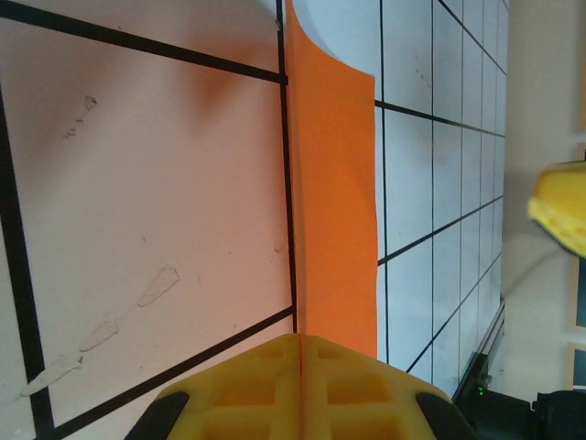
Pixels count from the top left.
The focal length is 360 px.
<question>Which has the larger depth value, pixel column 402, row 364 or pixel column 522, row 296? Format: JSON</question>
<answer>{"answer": "pixel column 522, row 296"}</answer>
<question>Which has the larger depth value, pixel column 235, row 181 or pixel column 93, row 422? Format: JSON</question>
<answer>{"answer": "pixel column 235, row 181"}</answer>
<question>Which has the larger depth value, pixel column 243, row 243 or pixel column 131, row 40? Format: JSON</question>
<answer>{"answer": "pixel column 243, row 243"}</answer>
